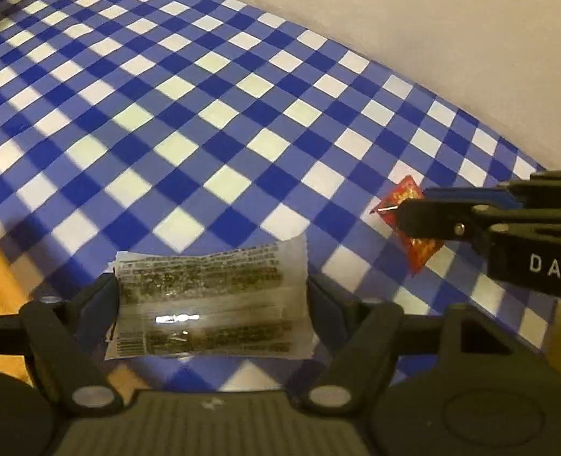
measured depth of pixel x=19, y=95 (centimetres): 31.6
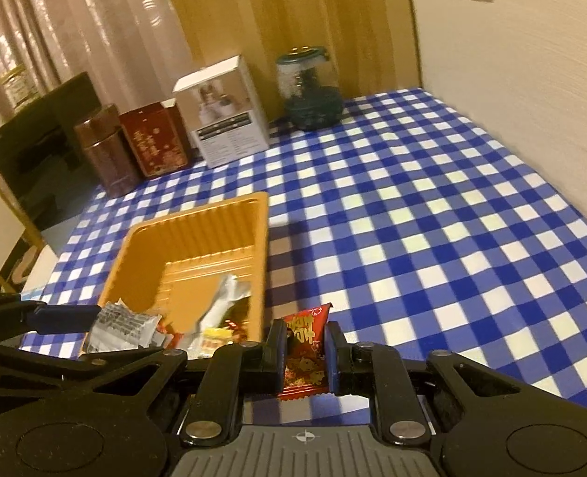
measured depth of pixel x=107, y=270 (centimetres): 49.2
